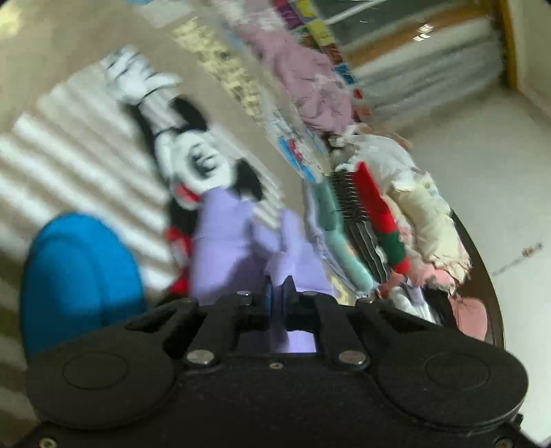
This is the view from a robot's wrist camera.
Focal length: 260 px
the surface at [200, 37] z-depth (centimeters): 46.1
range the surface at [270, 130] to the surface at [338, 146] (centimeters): 92.2
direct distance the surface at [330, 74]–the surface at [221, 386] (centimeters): 158.5
